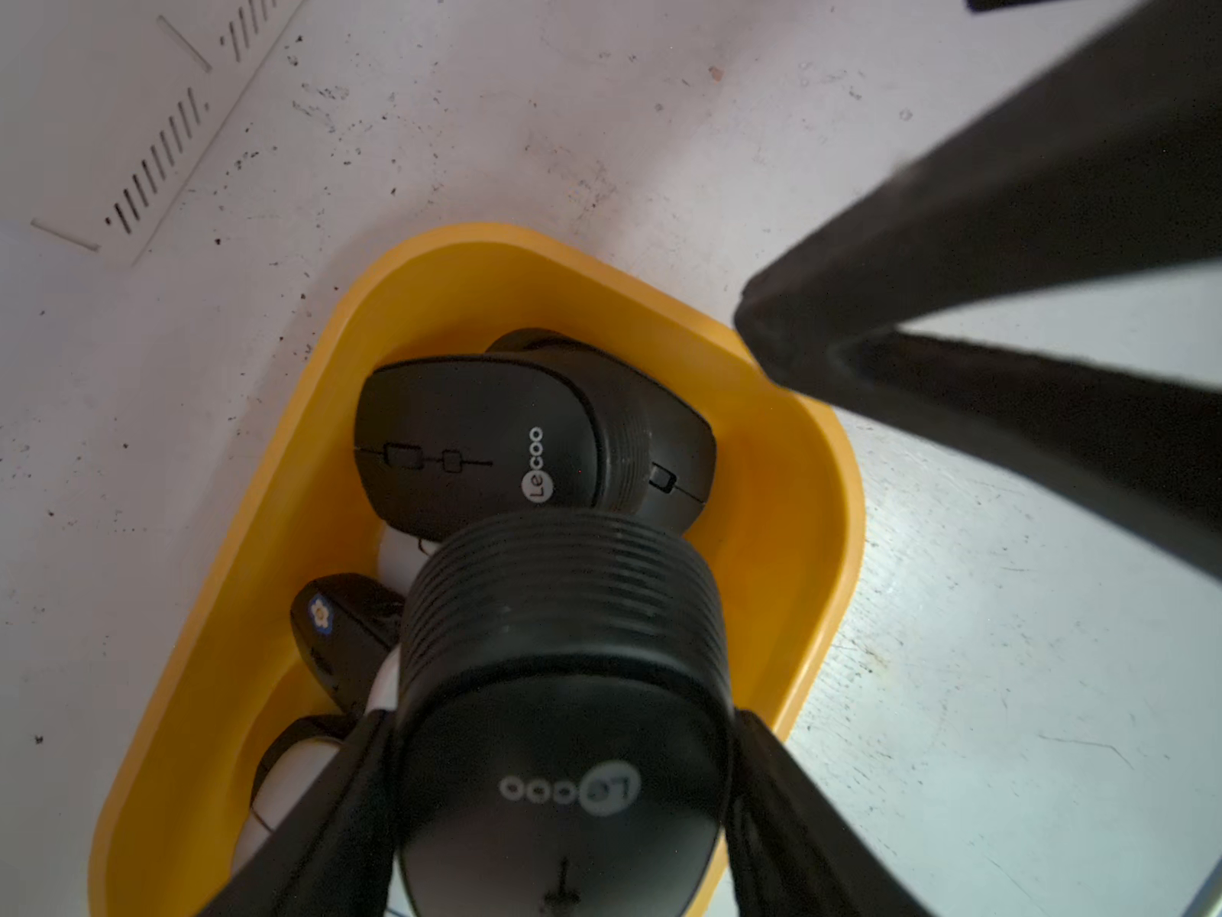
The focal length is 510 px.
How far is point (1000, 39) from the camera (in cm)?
20.2
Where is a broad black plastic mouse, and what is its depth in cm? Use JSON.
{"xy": [523, 425], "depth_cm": 14.8}
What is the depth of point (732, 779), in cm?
7.7
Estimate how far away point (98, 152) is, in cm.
18.4
